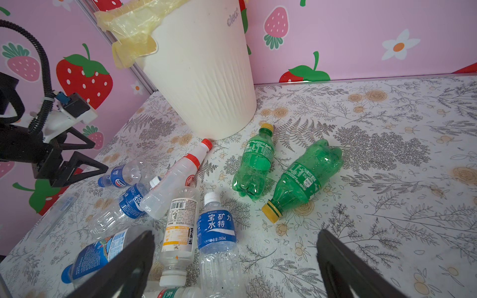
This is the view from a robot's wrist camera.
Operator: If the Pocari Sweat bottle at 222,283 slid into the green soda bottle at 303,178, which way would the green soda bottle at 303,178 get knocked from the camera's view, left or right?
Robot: Right.
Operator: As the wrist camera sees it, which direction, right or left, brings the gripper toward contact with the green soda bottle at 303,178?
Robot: Right.
